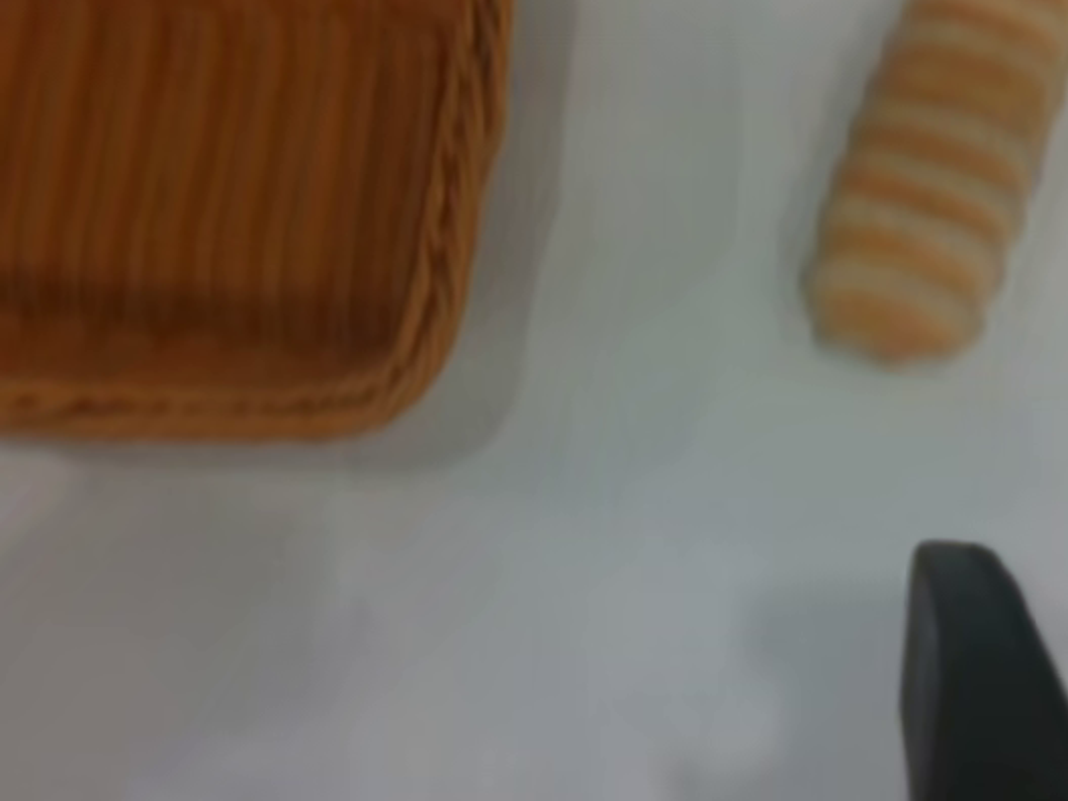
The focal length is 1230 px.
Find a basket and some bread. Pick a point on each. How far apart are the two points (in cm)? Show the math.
Basket: at (253, 21), depth ≈ 45.9 cm
Bread: at (923, 215), depth ≈ 39.5 cm
Difference in the image plane ≈ 24.6 cm
Depth difference = 45.9 − 39.5 = 6.4 cm
Total distance = √(difference in the image plane² + depth difference²) = √(24.6² + 6.4²) = 25.4 cm
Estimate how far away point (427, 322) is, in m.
0.334
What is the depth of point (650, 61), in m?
0.454
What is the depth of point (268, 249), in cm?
44.1
